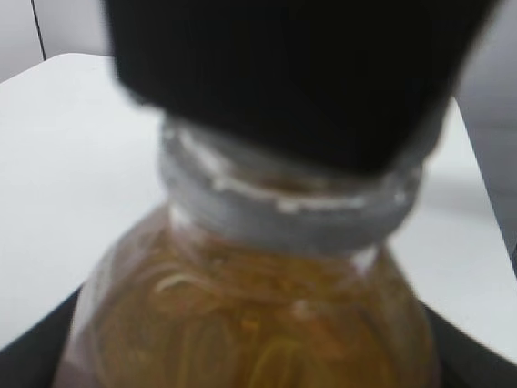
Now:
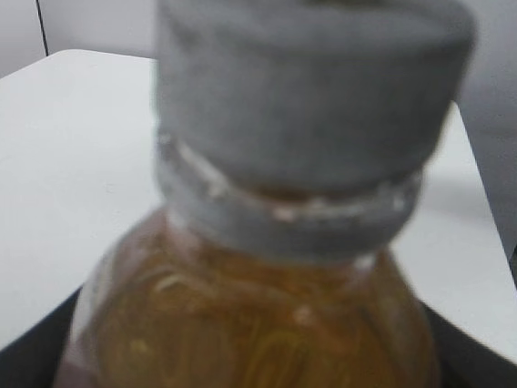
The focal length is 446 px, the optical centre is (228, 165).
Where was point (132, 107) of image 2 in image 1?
[130, 110]
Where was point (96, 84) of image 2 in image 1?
[93, 88]
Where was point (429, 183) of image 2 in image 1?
[429, 179]
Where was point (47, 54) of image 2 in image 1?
[45, 58]
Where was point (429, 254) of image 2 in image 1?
[431, 252]
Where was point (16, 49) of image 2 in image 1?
[13, 55]
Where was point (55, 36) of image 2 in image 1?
[52, 43]
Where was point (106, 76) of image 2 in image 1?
[104, 79]
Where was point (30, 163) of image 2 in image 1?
[28, 169]
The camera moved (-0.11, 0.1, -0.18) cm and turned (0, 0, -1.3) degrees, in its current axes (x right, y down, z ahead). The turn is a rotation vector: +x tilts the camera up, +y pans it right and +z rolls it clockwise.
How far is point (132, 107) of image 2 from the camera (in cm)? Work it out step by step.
In image 1: (130, 110)
Lens distortion: small
Corrected for the turn = (130, 110) rotated by (0, 0, 1.3) degrees = (131, 108)
Shift in x = 131 - 132 = -1 px, too small to triangulate
Depth by eye ≈ 51.0 cm
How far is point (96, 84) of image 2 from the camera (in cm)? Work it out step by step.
In image 1: (93, 88)
Lens distortion: small
Corrected for the turn = (93, 88) rotated by (0, 0, 1.3) degrees = (95, 85)
Shift in x = 95 - 96 = -1 px, too small to triangulate
Depth by eye ≈ 56.8 cm
